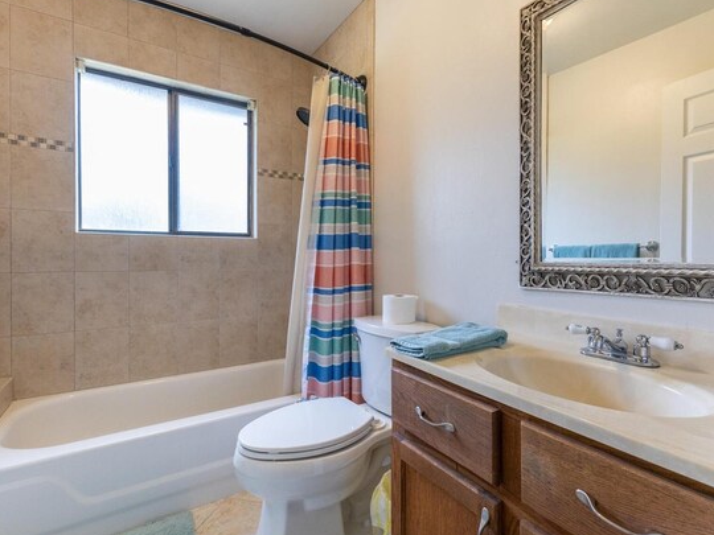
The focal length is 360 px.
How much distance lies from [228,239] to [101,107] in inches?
37.6

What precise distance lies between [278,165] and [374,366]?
1.59m

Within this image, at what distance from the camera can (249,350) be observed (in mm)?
2384

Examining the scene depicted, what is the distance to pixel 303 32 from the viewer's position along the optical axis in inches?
89.6

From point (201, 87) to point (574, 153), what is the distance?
2124 mm

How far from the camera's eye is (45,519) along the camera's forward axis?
52.1 inches

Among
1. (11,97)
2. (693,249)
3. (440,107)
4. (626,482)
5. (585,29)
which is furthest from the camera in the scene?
(11,97)

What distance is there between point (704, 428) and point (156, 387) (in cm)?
230

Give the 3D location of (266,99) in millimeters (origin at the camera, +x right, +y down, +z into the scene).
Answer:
(-593, -1117, 2393)

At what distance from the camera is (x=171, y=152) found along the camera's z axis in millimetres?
2202

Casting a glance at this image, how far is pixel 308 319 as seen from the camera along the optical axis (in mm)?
1742

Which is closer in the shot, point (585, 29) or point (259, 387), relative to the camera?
point (585, 29)

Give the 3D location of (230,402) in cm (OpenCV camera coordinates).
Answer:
(-77, 83, 224)

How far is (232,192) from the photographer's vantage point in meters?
2.39

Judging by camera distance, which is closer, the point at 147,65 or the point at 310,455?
the point at 310,455

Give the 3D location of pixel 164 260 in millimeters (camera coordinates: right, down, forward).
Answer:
(-1103, -39, 2126)

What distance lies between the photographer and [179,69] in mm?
2136

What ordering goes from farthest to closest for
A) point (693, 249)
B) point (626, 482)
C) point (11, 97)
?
point (11, 97) > point (693, 249) > point (626, 482)

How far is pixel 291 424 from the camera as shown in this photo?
130 cm

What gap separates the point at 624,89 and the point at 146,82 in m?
2.37

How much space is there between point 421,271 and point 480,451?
0.95 m

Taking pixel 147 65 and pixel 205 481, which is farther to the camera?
pixel 147 65

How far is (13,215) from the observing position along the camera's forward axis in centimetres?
179
